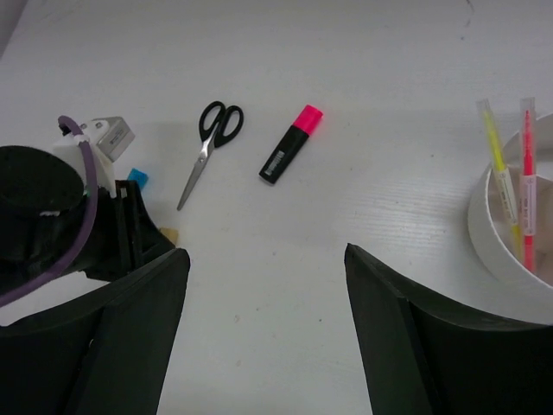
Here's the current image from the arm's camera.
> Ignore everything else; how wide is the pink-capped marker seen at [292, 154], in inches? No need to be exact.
1 in
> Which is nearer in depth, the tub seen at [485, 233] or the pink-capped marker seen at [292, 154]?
the tub
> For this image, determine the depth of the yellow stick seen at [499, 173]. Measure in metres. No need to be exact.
0.25 m
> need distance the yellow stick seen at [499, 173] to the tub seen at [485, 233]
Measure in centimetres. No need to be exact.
5 cm
